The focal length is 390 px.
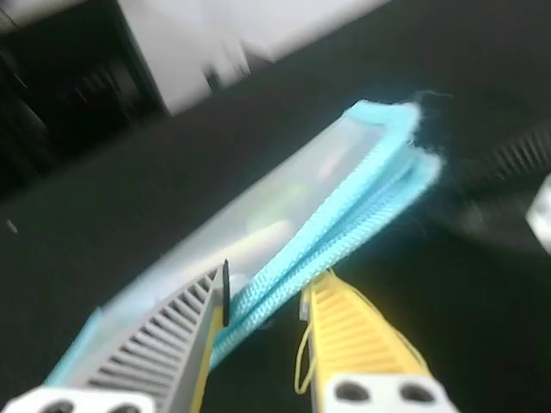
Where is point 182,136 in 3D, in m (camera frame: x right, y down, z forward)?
(-0.096, -0.074, 0.448)

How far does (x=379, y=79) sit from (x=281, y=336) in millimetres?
309

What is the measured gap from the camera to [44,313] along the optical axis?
11.99 inches

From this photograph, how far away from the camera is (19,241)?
378mm

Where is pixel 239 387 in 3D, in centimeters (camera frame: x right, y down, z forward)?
(-1.5, 10.9, 22.9)

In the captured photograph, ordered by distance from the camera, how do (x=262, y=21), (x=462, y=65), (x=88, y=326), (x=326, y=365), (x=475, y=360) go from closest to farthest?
(x=326, y=365) < (x=475, y=360) < (x=88, y=326) < (x=462, y=65) < (x=262, y=21)

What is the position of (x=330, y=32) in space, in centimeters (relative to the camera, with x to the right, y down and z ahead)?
(8.9, -23.6, 54.7)

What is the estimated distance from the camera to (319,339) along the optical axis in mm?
93

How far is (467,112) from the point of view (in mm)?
356

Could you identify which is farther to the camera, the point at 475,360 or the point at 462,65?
the point at 462,65

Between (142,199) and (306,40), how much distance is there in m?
0.329

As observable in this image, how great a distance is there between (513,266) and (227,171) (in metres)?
0.246

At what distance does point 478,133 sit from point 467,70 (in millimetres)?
105

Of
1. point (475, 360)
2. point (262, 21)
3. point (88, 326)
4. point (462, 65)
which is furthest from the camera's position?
point (262, 21)

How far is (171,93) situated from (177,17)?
27.0cm

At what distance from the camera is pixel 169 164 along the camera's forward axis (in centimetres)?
41.4

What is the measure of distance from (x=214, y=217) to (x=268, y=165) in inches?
2.96

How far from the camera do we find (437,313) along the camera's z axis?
228 mm

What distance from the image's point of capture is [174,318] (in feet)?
0.329

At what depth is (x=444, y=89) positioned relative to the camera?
15.27 inches

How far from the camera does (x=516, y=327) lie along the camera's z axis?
0.696ft

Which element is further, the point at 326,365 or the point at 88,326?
the point at 88,326

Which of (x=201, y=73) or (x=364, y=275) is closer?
(x=364, y=275)
